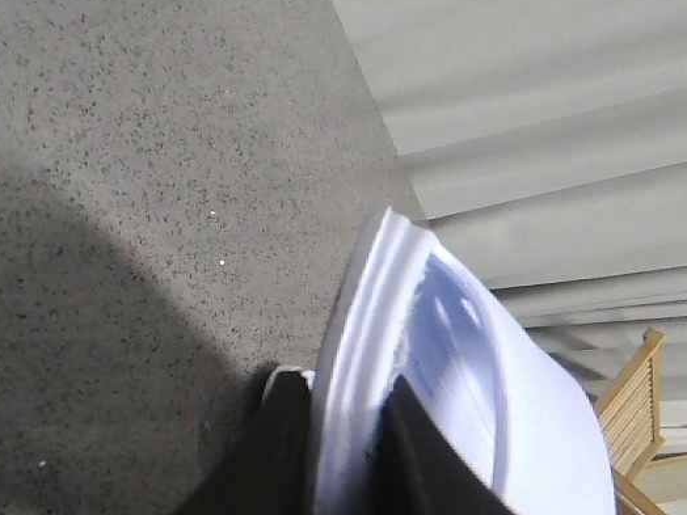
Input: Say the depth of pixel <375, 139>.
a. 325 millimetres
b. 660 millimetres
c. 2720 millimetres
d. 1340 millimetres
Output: b. 660 millimetres
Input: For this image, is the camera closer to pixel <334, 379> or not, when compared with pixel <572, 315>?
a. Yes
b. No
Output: a. Yes
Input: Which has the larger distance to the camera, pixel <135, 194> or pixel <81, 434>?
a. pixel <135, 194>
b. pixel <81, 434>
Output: a. pixel <135, 194>
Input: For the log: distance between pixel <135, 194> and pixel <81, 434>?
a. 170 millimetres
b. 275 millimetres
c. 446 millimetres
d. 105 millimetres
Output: d. 105 millimetres
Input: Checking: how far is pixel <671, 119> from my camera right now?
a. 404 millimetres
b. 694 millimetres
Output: b. 694 millimetres
